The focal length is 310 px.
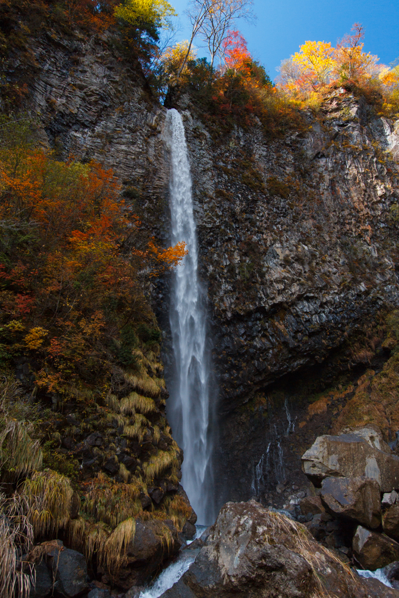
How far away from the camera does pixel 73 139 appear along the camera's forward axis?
1304cm

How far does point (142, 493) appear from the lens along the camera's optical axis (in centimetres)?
589

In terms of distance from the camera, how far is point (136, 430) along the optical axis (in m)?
6.63

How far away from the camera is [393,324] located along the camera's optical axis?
47.1 feet

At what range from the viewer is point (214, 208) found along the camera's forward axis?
1533cm

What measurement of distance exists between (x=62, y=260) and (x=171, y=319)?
6.34 metres

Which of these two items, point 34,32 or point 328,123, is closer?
point 34,32

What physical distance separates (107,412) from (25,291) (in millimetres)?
3060

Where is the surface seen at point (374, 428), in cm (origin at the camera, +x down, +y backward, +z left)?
(456, -1077, -614)

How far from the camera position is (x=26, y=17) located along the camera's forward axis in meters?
13.2

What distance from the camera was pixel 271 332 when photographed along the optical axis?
1380 cm

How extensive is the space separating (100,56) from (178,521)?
62.6 feet

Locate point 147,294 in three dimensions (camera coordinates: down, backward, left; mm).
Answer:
(-196, -12086, 2036)

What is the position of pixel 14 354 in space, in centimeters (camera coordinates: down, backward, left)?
(100, -555, 334)

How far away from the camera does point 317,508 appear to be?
8.81 meters

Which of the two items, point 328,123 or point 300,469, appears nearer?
point 300,469

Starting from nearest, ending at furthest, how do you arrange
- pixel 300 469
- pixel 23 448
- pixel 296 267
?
pixel 23 448 < pixel 300 469 < pixel 296 267

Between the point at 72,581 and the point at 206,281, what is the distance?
443 inches

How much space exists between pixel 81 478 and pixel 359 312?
548 inches

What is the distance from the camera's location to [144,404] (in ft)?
23.9

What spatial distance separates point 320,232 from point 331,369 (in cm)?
727

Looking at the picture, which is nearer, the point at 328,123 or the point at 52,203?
the point at 52,203

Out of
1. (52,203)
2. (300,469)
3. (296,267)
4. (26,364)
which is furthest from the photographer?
(296,267)
